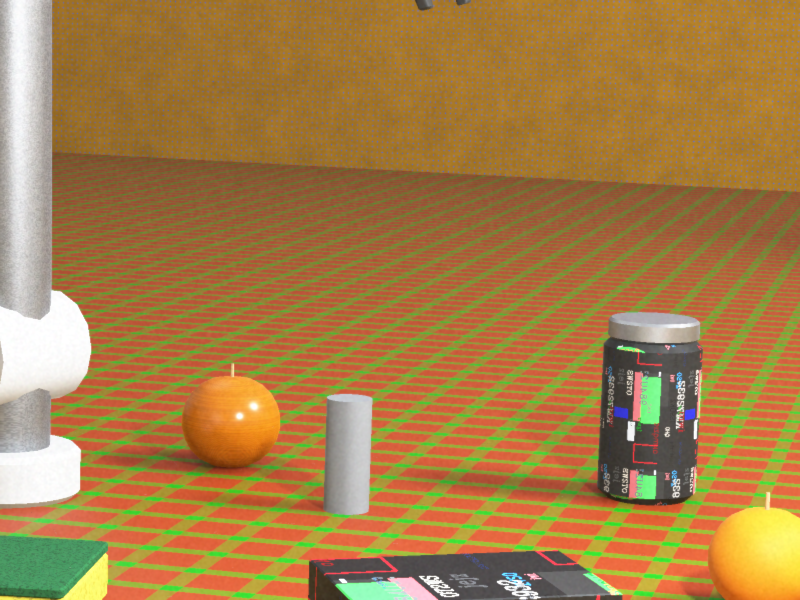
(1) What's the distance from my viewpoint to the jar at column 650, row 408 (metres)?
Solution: 1.68 metres
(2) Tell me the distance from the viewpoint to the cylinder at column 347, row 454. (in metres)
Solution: 1.62 metres
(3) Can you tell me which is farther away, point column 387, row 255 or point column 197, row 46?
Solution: point column 197, row 46
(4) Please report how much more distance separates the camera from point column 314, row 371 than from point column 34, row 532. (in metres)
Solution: 0.68 metres
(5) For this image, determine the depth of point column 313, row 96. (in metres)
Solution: 4.69 metres
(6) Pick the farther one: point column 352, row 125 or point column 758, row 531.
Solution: point column 352, row 125
